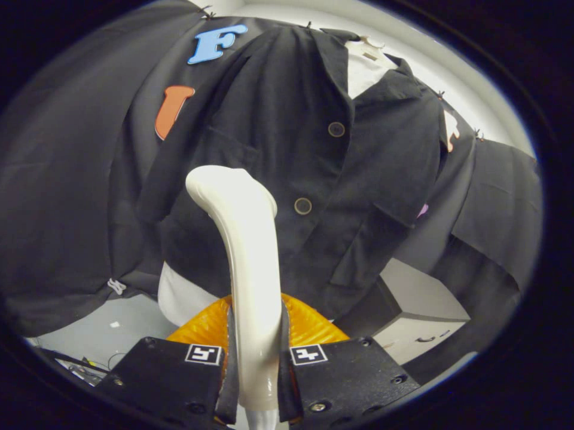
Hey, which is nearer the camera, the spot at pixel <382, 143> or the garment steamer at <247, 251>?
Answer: The garment steamer at <247, 251>.
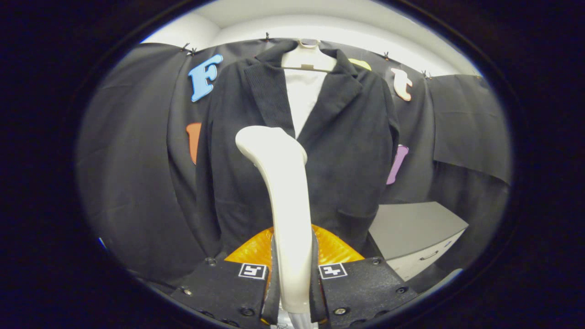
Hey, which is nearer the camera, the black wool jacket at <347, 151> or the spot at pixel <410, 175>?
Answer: The black wool jacket at <347, 151>.
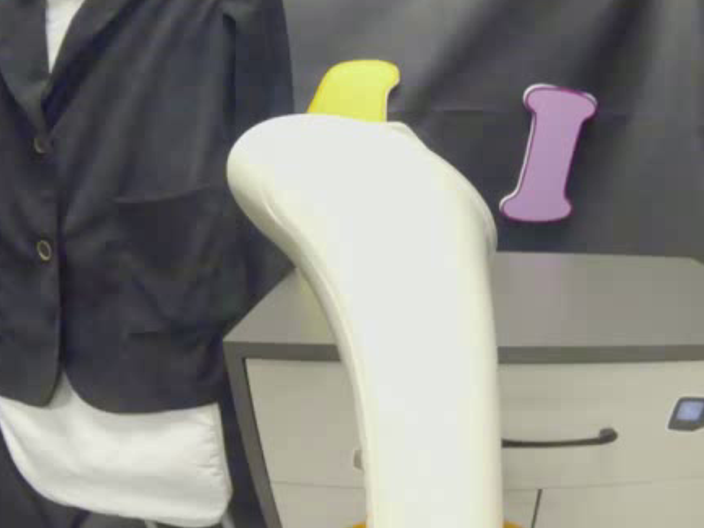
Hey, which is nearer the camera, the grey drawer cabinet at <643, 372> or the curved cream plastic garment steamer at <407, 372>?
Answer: The curved cream plastic garment steamer.
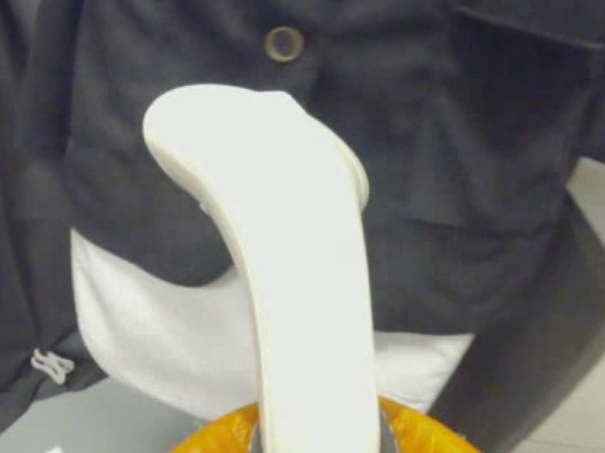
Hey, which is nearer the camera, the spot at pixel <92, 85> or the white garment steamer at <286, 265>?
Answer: The white garment steamer at <286, 265>.
